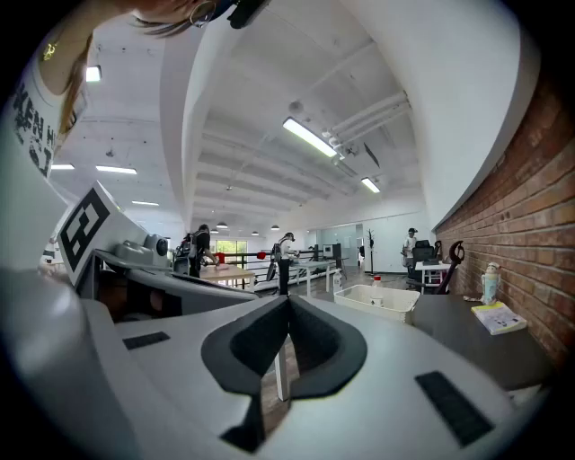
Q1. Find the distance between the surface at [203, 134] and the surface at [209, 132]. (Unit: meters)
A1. About 0.153 meters.

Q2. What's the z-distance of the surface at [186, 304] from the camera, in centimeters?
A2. About 6.8 centimeters.

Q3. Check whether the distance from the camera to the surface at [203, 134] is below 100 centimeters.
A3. Nope.

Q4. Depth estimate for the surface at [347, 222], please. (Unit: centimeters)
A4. About 566.1 centimeters.

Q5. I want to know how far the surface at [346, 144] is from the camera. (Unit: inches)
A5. About 89.0 inches.

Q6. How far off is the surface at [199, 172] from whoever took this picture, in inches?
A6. About 164.0 inches.

